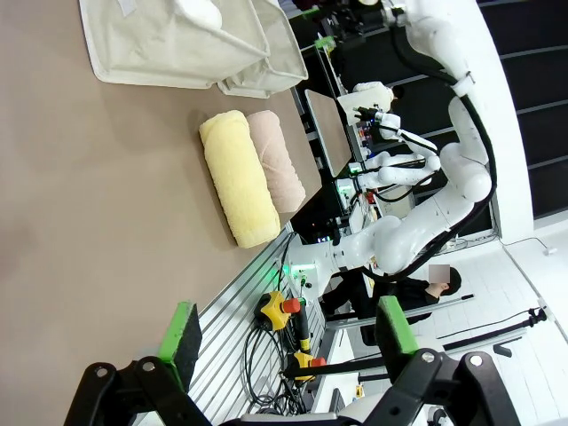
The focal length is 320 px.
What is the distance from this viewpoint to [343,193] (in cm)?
207.1

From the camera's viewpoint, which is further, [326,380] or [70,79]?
[326,380]

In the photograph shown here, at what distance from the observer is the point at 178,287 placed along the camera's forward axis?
373 mm

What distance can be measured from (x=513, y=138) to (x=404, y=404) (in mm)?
5216

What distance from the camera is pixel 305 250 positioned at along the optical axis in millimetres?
1053

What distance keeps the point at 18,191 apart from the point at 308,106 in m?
1.81

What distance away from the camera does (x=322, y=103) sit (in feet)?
7.12

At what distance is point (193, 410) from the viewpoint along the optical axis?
0.254 feet

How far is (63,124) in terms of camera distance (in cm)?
26.2

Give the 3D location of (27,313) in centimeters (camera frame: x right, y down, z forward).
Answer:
(-20.4, 7.6, 19.0)

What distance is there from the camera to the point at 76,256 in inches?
9.94

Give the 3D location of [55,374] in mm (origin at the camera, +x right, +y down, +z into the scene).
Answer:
(-188, 130, 195)

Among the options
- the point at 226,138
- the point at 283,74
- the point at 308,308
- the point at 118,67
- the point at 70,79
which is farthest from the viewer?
the point at 308,308

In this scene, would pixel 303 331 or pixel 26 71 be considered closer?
pixel 26 71

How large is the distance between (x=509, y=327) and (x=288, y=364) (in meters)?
0.59

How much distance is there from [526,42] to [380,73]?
98.99 inches

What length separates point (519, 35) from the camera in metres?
3.32

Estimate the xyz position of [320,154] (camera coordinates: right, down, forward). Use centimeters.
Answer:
(23.2, -39.2, 196.3)

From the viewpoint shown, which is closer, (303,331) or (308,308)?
(303,331)

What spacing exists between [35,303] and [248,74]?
53.7 centimetres

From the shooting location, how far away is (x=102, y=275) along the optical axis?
275 mm

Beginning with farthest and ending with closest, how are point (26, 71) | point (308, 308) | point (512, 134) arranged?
point (512, 134), point (308, 308), point (26, 71)

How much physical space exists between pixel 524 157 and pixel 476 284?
213.4 cm
